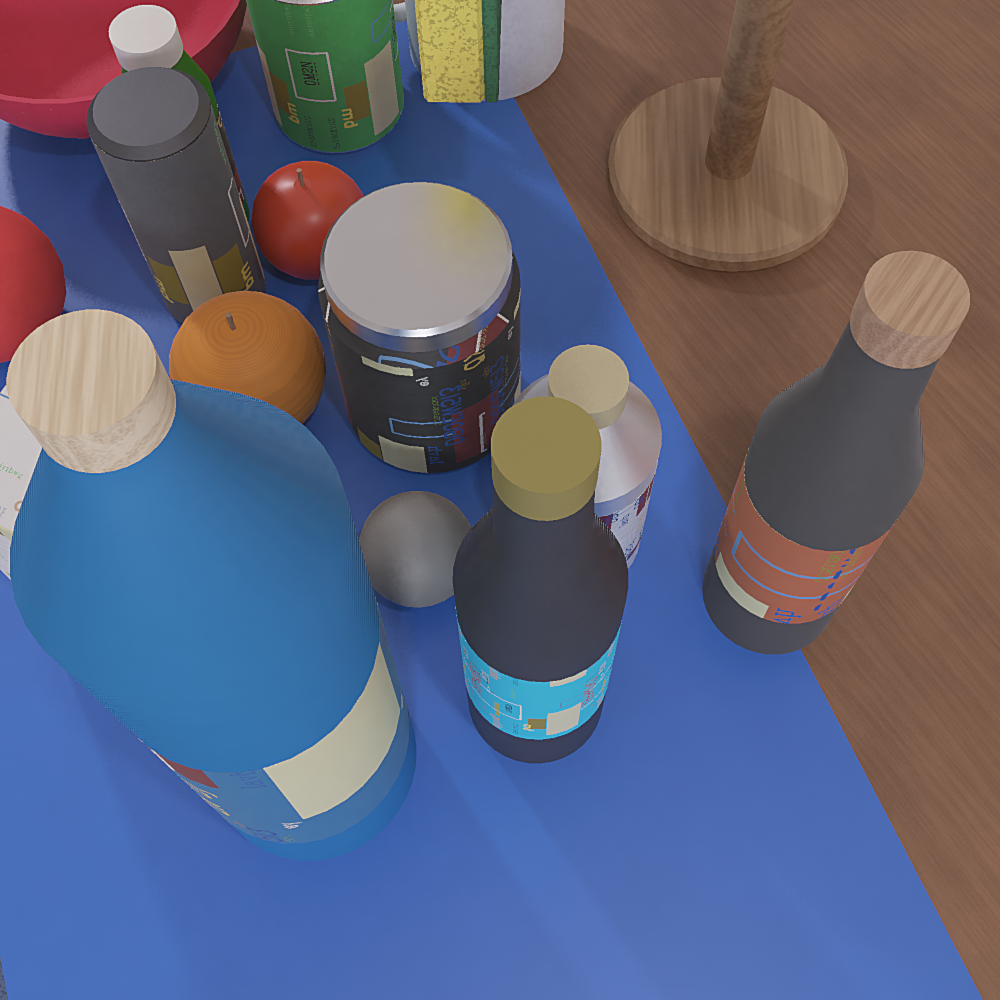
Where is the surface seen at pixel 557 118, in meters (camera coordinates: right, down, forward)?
(0.033, -0.217, 0.682)

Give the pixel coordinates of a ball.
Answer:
(413, 547)

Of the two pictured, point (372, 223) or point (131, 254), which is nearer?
point (372, 223)

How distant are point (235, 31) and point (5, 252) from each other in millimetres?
180

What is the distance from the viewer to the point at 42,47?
703 millimetres

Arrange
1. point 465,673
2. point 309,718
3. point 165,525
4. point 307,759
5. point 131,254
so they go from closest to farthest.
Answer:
point 165,525
point 309,718
point 307,759
point 465,673
point 131,254

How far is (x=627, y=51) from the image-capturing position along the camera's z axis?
704 millimetres

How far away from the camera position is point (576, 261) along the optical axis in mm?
637

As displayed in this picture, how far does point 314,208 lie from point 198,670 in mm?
351

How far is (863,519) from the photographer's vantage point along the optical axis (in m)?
0.41

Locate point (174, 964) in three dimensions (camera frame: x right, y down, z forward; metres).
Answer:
(-0.131, 0.188, 0.484)

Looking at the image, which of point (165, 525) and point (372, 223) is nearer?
point (165, 525)

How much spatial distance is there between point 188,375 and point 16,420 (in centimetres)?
10.1

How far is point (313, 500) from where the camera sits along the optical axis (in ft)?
0.99

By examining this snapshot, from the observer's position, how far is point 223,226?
557 millimetres

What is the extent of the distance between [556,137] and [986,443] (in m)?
0.29

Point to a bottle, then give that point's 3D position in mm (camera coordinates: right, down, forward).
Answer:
[207,588], at (-68, 21, 278)

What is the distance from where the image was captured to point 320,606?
30.2 centimetres

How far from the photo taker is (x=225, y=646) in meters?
0.29
